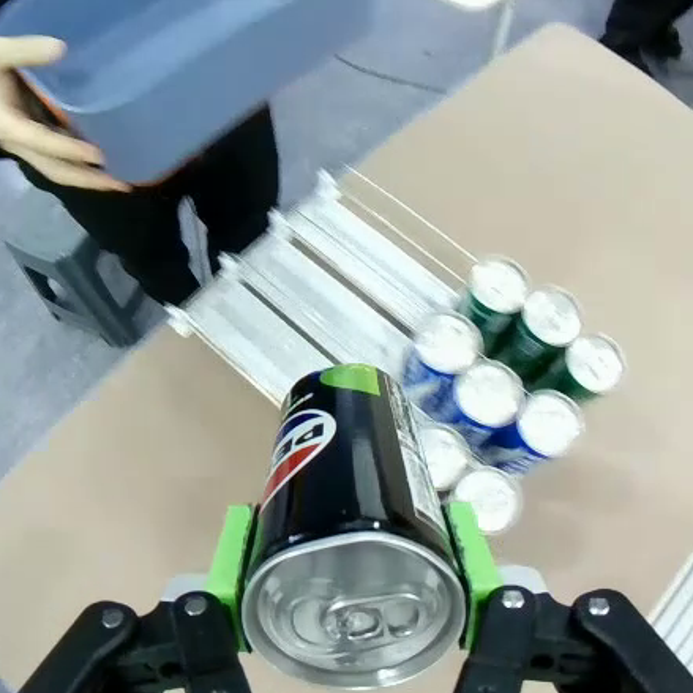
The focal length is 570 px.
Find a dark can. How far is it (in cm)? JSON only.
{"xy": [354, 595], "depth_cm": 11.0}
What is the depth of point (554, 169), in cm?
67.1
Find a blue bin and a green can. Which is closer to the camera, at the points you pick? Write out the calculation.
Blue bin: at (153, 82), depth ~ 31.6 cm
Green can: at (498, 283), depth ~ 46.0 cm
Compare the depths: 31.6 < 46.0
Closer to the camera: blue bin
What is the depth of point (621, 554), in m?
0.517
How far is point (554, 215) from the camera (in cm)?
64.7
